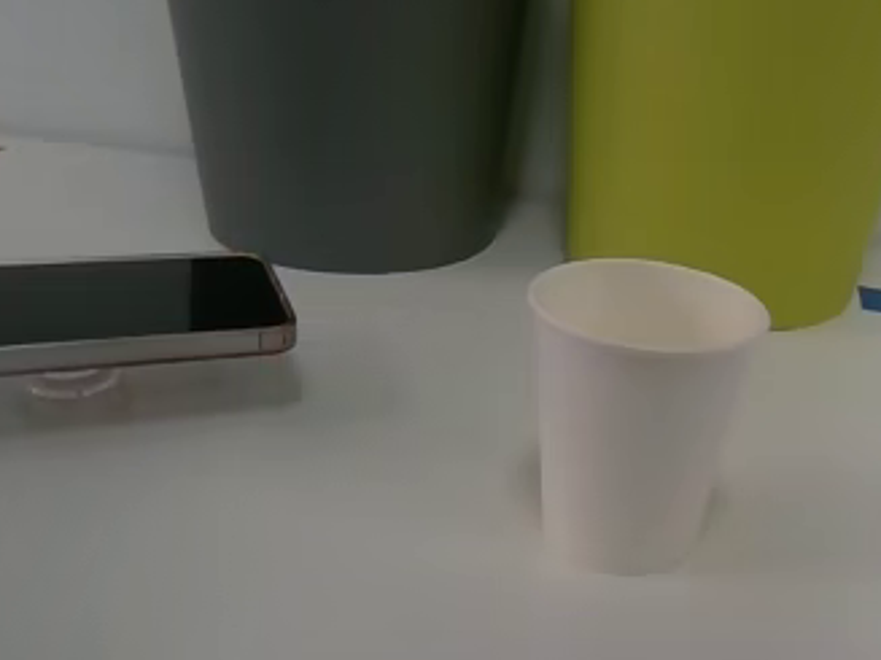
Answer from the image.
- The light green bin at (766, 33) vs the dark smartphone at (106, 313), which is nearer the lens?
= dark smartphone
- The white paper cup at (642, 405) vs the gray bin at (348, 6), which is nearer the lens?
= white paper cup
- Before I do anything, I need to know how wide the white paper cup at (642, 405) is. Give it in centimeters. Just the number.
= 5.9
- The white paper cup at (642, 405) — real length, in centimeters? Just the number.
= 10.0
